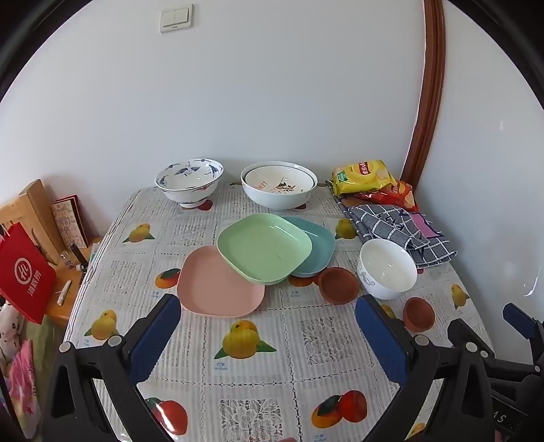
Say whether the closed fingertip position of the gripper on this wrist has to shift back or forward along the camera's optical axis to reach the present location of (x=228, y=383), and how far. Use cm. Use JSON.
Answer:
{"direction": "forward", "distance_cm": 9.7}

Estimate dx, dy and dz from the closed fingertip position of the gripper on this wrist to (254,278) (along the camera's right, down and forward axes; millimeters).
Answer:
(-21, 31, 189)

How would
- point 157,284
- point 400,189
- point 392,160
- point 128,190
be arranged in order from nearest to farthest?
point 157,284 < point 400,189 < point 128,190 < point 392,160

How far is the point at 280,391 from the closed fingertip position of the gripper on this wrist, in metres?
0.195

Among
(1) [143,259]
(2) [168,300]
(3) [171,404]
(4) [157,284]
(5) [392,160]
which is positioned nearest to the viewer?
(2) [168,300]

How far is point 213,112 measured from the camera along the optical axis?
49.2cm

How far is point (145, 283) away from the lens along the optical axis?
33.3cm

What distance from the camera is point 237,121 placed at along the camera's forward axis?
20.38 inches

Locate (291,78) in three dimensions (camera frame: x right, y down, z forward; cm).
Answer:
(6.3, -43.4, 45.2)

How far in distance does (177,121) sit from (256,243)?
42.9 cm

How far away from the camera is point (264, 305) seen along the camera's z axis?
1.068ft

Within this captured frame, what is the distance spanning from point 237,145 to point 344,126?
0.336m

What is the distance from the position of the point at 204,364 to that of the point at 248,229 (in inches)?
9.76

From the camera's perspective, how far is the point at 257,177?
568mm

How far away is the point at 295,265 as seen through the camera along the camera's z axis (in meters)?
0.335

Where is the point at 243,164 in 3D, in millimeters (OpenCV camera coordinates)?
(-77, -219, 601)

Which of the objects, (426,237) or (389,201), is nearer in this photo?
(426,237)

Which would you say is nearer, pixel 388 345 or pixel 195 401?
pixel 388 345

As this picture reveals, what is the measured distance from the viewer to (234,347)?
0.269 meters

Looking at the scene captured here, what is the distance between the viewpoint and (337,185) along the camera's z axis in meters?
0.546

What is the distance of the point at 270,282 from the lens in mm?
293

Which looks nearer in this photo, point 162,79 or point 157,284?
point 157,284

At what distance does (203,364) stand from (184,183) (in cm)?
47.3

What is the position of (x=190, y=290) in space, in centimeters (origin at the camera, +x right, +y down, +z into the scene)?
(-13.1, 9.0, 32.8)

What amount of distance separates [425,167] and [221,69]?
29.57 inches

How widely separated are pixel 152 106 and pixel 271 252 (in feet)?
1.715

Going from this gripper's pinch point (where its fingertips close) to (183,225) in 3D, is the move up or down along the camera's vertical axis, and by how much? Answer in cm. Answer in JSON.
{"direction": "up", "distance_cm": 6.2}
